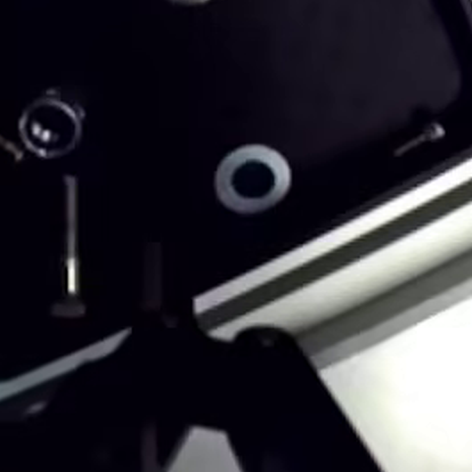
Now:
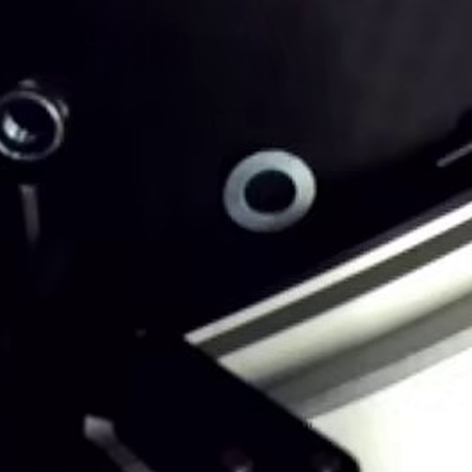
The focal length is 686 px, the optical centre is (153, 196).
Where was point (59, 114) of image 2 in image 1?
[78, 117]
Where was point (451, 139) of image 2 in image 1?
[405, 132]
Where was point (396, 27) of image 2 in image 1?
[353, 40]
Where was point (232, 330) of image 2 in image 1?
[226, 302]
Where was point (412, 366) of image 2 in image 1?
[384, 332]
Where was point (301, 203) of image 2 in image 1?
[280, 189]
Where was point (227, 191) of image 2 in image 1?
[217, 180]
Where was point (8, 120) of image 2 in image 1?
[34, 122]
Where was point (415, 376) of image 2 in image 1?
[388, 342]
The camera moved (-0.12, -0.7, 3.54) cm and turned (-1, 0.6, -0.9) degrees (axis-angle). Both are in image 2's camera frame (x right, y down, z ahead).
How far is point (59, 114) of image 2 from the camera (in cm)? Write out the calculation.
Same point in image 1: (78, 117)
Lens distortion: small
With the camera's turn undone = (78, 117) rotated by (1, -0.6, 0.9) degrees = (72, 104)
Disparity in x = 72 - 59 = 13 px
Pixels from centre = 72 - 153 = -81 px
Depth = (focal length * move right - pixels from centre * move ahead) / disparity = (686 * (-0.12) - (-81) * 3.54) / 13 = (-82.32 - (-286.74)) / 13 = 204.42 / 13 = 15.7 cm
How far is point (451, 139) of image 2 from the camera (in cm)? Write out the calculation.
Same point in image 1: (405, 132)
Lens distortion: too large to triangulate
Depth by eye ~ 16.4 cm
